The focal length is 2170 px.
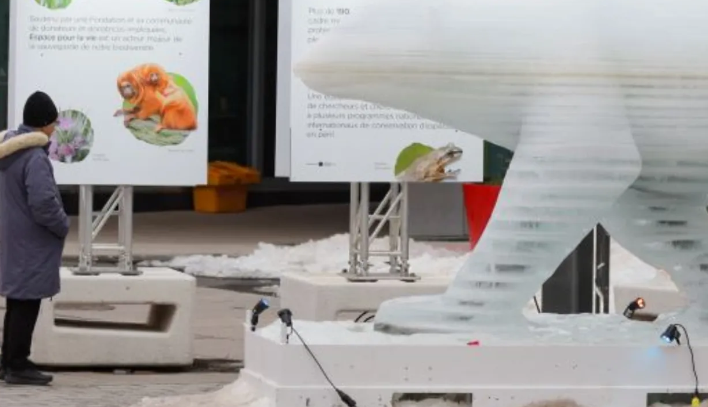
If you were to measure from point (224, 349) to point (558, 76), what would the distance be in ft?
16.8

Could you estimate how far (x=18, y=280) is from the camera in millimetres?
12949

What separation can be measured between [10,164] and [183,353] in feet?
6.29

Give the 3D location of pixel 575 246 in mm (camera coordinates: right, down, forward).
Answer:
(1164, 227, 11382)

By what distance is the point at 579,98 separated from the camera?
10976 millimetres

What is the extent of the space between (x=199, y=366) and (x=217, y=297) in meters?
4.50

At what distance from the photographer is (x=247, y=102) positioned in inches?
1260

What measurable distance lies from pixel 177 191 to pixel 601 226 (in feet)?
54.4

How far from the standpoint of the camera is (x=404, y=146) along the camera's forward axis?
15410mm

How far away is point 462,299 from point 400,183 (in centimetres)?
472

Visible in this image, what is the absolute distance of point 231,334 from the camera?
53.6 feet

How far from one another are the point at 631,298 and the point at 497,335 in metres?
4.45

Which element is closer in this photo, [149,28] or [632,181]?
[632,181]

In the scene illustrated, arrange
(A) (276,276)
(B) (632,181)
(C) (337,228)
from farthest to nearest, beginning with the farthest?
(C) (337,228), (A) (276,276), (B) (632,181)

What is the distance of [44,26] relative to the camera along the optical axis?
14.7 meters

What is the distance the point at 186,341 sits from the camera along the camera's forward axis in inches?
561

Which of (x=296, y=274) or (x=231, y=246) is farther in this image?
(x=231, y=246)

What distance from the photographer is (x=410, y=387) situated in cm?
1079

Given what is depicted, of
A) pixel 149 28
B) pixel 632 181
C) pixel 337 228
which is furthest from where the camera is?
pixel 337 228

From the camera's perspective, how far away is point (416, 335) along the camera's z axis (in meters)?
11.1

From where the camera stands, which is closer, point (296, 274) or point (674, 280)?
point (674, 280)

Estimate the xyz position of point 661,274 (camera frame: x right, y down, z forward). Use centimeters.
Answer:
(231, 53, 1628)

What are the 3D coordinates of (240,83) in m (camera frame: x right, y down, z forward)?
(-1.66, -1.77, 32.02)
